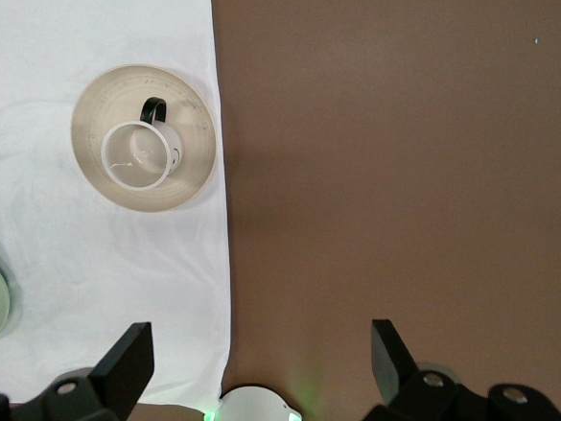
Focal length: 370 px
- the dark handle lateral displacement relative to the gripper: Left: 171 mm.
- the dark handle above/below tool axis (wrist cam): Up: 133 mm.
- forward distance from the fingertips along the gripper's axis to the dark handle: 370 mm.
